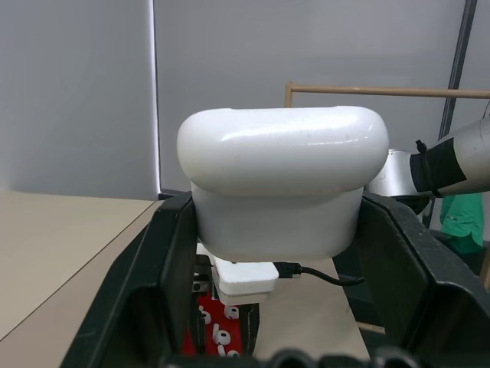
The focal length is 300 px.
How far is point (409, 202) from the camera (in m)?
0.32
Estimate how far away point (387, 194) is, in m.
0.31
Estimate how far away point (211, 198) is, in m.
0.08
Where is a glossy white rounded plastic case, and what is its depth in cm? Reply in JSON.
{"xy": [278, 175], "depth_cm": 7.3}
